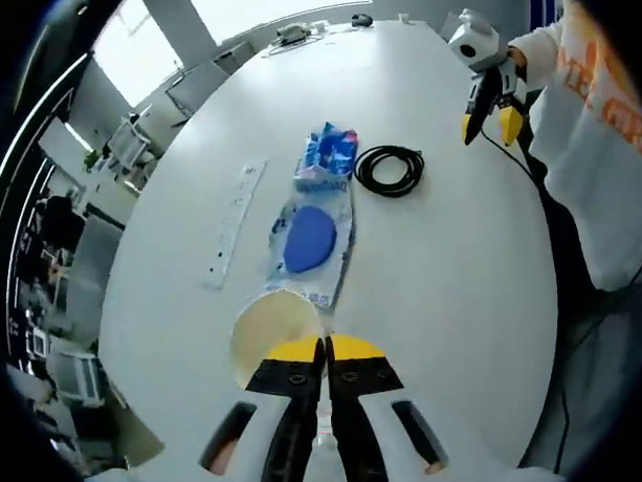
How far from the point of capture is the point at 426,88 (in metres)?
0.437

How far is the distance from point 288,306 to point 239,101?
846mm

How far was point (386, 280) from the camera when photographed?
11.18 inches

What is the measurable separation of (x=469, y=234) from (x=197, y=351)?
48.9 centimetres

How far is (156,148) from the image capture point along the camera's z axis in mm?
2262

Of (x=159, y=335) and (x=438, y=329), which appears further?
(x=159, y=335)

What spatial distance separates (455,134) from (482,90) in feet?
0.538

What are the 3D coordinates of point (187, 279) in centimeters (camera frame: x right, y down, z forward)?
(-26.9, 7.8, 38.6)

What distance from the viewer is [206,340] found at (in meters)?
0.321

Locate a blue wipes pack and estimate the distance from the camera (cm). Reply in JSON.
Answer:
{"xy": [330, 152], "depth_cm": 39.2}

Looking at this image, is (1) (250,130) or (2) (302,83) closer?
(1) (250,130)

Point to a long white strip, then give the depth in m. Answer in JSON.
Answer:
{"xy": [234, 224], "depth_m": 0.403}

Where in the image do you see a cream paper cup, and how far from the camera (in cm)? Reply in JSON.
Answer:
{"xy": [271, 331], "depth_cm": 12.4}

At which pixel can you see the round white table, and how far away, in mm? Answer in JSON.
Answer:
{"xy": [444, 293], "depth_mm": 253}

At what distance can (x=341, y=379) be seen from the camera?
74 mm

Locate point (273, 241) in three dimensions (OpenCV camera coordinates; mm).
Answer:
(-75, 1, 348)

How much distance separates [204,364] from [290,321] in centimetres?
30.6

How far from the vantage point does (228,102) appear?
2.336 feet

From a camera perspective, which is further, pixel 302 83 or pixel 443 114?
pixel 302 83

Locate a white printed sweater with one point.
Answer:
(612, 148)

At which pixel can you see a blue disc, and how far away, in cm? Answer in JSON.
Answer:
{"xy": [310, 237], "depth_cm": 33.0}

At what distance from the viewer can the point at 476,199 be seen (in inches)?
11.32

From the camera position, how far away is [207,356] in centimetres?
30.8
